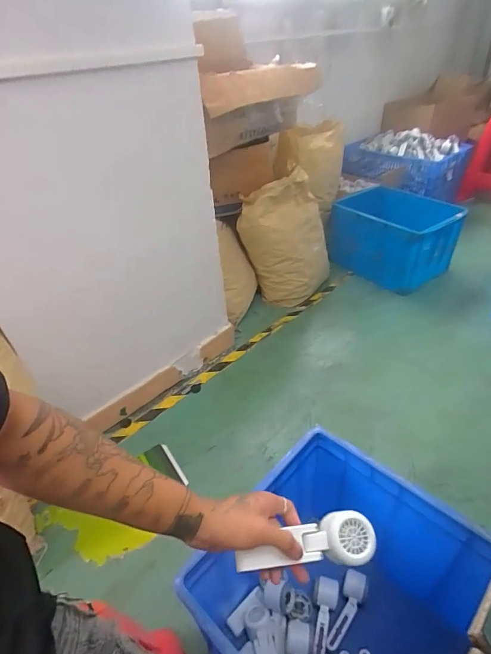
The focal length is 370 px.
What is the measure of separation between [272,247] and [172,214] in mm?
534

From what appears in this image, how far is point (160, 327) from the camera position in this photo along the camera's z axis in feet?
4.57

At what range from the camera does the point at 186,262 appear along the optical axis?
53.83 inches

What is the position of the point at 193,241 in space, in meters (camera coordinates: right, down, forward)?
(-0.186, -0.305, 1.335)

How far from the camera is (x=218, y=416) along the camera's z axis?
135.7cm

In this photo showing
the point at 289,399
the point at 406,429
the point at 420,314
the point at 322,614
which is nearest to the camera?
the point at 322,614

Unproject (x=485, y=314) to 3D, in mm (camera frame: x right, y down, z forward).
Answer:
(1080, -58, 1686)

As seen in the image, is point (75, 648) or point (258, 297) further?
point (258, 297)

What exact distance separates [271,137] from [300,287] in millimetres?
651

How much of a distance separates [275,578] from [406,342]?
133.5cm

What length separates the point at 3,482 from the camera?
1.158ft

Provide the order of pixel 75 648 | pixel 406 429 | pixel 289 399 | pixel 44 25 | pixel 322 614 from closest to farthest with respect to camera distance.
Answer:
pixel 75 648, pixel 44 25, pixel 322 614, pixel 406 429, pixel 289 399

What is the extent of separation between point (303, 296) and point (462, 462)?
96.4 centimetres

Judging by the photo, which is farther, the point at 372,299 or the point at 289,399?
the point at 372,299

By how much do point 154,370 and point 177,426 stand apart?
221mm

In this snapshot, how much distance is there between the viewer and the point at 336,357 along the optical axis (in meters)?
1.54

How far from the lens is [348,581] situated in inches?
34.37

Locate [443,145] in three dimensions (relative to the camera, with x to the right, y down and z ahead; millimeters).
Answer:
(1253, -1155, 2376)

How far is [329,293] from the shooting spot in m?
1.90

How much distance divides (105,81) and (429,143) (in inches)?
87.57

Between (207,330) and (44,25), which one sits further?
(207,330)

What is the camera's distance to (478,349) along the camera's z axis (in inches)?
59.87

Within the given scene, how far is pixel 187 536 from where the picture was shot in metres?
0.42
